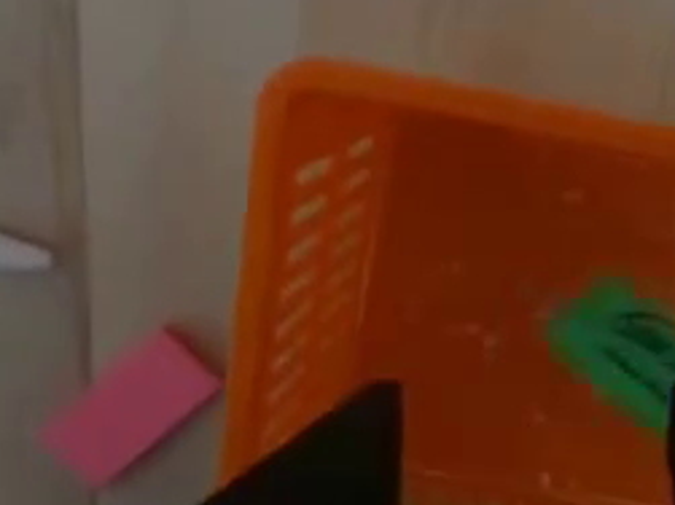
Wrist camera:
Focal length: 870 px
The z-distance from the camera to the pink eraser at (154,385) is 21.3 centimeters.
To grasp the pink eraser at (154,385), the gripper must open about 2.1 centimeters.
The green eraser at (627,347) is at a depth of 19.5 centimeters.
